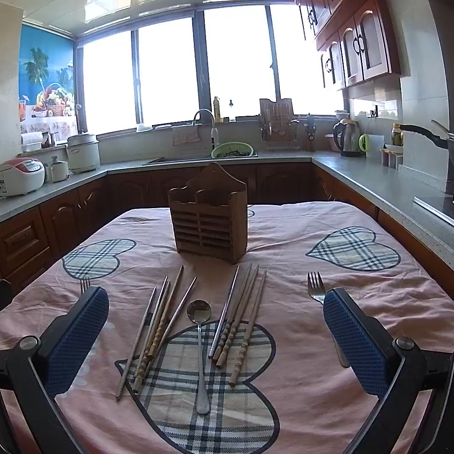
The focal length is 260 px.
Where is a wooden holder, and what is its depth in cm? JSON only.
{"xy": [208, 215], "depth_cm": 49.1}
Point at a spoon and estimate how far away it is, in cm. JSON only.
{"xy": [199, 316], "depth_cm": 35.6}
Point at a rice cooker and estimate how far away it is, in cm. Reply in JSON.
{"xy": [19, 176], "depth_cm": 110.1}
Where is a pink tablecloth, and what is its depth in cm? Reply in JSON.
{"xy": [398, 303], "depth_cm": 30.2}
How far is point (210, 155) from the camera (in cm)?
208.1
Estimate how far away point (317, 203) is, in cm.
77.4
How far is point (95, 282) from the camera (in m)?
0.46
